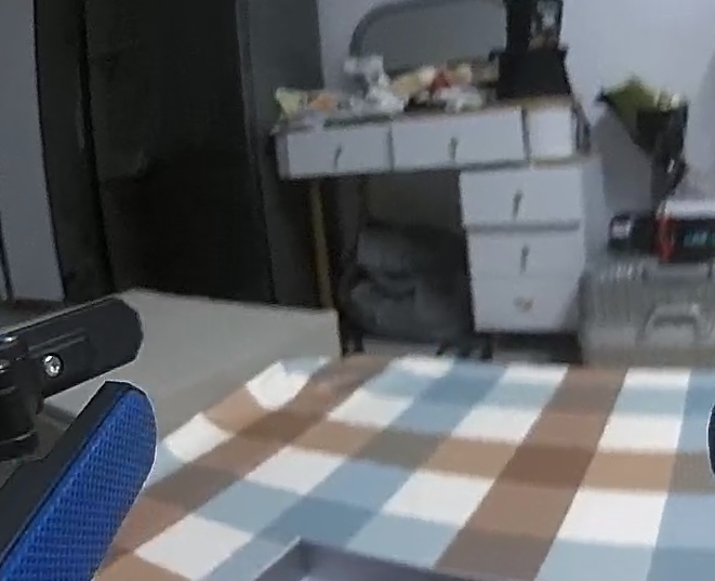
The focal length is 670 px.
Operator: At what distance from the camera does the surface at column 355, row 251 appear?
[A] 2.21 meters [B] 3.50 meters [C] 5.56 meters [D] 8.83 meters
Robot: [A] 2.21 meters
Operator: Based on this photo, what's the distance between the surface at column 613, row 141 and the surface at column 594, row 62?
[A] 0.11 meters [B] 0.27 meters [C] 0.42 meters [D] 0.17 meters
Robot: [B] 0.27 meters
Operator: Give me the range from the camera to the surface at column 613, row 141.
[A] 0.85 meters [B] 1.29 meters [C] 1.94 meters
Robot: [C] 1.94 meters
